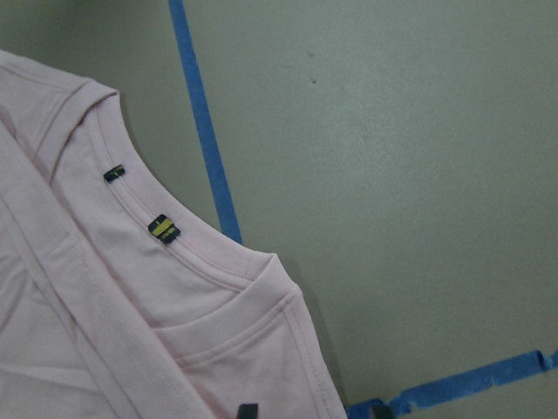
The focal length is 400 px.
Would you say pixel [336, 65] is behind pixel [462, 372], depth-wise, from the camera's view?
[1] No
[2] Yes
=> [2]
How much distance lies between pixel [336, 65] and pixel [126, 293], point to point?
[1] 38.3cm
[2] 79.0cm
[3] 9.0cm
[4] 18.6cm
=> [4]
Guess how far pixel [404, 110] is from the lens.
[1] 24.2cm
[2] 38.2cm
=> [1]
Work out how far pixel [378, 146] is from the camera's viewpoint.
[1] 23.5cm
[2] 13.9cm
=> [1]
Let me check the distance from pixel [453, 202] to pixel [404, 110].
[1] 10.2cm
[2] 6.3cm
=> [2]
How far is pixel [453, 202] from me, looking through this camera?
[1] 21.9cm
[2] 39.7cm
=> [1]
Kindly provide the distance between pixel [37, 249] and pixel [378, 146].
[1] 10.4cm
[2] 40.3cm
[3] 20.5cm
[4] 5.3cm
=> [3]
